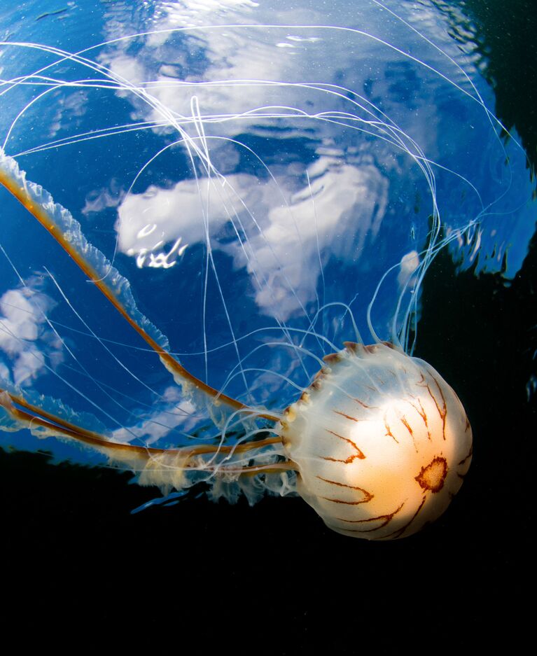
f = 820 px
[request] camera to the jellyfish bell at pixel (377, 442) distance pls
(a) 0.648 m
(b) 0.269 m
(c) 0.418 m
[reply] a
[request] Distance of the spot at (2, 374) from camera < 0.3 m?
(a) No
(b) Yes
[reply] a
[request] need distance the jellyfish bell at pixel (377, 442) to the spot at (2, 374)
(a) 0.316 m
(b) 0.161 m
(c) 1.221 m
(d) 0.622 m
[reply] a
[request] How far is the spot at (440, 127) away from the spot at (204, 490)?
(a) 0.389 m
(b) 0.585 m
[reply] a
[request] Camera-to-spot at (440, 127) range?
(a) 0.324 m
(b) 0.492 m
(c) 0.745 m
[reply] c
[request] What's the distance from my viewpoint to the spot at (204, 490)?
(a) 0.723 m
(b) 0.339 m
(c) 0.159 m
(d) 1.544 m
[reply] a
[request] Distance of the spot at (61, 178) from the lens?
(a) 0.655 m
(b) 0.409 m
[reply] a
